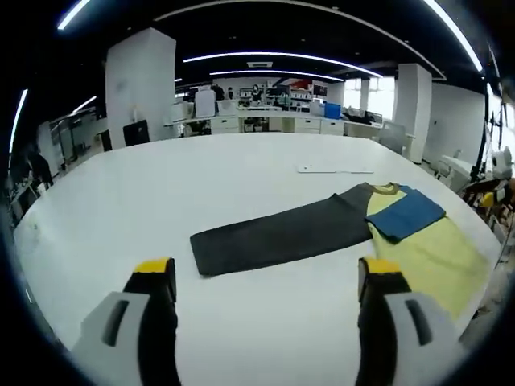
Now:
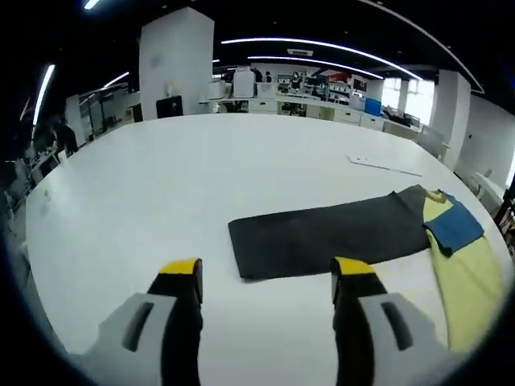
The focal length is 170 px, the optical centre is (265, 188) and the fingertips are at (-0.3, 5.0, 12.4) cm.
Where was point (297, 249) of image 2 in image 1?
[245, 251]
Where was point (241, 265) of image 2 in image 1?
[200, 267]
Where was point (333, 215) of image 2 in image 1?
[276, 222]
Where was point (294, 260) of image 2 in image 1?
[242, 260]
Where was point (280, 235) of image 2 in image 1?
[231, 241]
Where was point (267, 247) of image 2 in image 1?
[220, 252]
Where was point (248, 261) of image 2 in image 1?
[206, 264]
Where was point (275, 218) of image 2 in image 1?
[227, 229]
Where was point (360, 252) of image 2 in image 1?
[300, 249]
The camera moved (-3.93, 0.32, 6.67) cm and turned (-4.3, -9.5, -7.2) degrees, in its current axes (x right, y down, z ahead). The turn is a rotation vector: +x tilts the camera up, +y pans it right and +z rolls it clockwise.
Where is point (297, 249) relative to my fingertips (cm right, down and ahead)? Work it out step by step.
Match in image 1: (245, 251)
Lens distortion: too large to triangulate
Estimated depth: about 18.5 cm
Right of the camera: about 3.7 cm
Down from the camera: about 7.0 cm
Offset = (right, down, depth) - fingertips = (3.7, 7.0, 18.5) - (-0.3, 5.0, 12.4) = (4.0, 2.0, 6.1) cm
If I closed now, would that point be between the fingertips? no
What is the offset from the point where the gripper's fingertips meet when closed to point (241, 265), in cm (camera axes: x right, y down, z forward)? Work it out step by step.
Match in image 1: (200, 267)
Lens distortion: too large to triangulate
Estimated depth: about 16.6 cm
Right of the camera: about -2.6 cm
Down from the camera: about 8.2 cm
Offset = (right, down, depth) - fingertips = (-2.6, 8.2, 16.6) - (-0.3, 5.0, 12.4) = (-2.3, 3.2, 4.2) cm
If I closed now, would that point be between the fingertips? no
